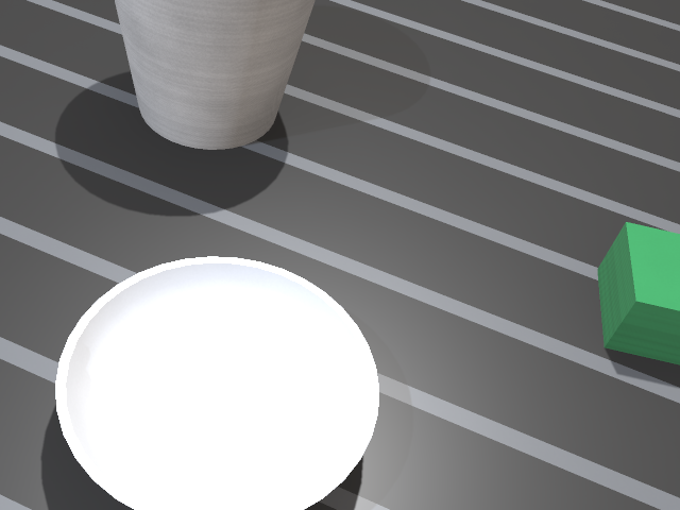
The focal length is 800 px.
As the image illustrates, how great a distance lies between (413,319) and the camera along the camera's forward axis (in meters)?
0.306

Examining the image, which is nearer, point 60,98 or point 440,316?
point 440,316

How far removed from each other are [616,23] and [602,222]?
0.183 metres

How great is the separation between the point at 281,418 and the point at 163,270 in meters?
0.064

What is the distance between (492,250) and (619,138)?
11.7cm

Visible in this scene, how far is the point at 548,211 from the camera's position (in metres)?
0.360

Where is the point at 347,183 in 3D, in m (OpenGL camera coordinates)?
(0.003, 0.031, -0.352)

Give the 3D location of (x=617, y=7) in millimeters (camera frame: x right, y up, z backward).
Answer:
(171, 152, -501)

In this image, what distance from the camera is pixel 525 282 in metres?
0.329

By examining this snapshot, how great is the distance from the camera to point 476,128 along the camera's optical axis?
394 mm

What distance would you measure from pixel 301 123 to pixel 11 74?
136 millimetres

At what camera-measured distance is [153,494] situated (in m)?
0.229

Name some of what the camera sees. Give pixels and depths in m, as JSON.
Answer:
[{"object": "cup", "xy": [211, 65], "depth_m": 0.311}, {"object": "block", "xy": [664, 296], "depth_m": 0.295}, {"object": "bowl", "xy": [217, 389], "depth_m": 0.266}]

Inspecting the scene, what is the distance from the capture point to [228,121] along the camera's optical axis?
34.0 cm

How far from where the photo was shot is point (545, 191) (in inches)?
14.55

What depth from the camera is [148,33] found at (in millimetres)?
306

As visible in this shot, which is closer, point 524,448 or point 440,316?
point 524,448

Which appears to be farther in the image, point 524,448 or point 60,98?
point 60,98
